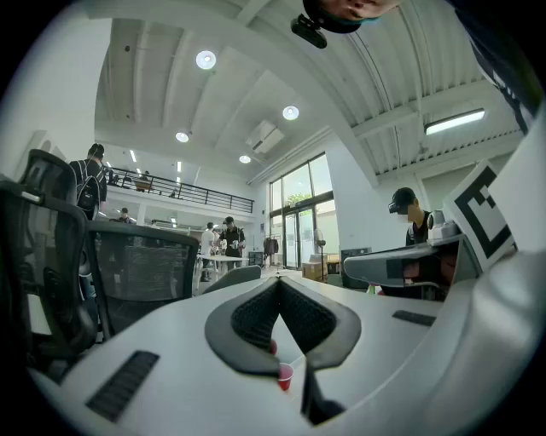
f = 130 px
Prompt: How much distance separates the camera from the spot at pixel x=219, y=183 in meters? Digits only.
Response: 5.13

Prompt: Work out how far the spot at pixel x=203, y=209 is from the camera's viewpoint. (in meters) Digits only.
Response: 4.50

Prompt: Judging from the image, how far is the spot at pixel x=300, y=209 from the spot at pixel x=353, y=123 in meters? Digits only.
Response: 3.34

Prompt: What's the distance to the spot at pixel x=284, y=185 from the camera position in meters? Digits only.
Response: 5.46

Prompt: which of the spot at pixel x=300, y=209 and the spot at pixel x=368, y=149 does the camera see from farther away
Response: spot at pixel x=300, y=209

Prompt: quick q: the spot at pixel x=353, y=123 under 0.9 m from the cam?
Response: no

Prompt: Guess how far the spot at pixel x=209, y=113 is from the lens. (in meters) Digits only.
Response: 3.25

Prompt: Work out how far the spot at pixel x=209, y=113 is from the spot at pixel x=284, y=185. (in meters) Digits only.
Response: 3.92

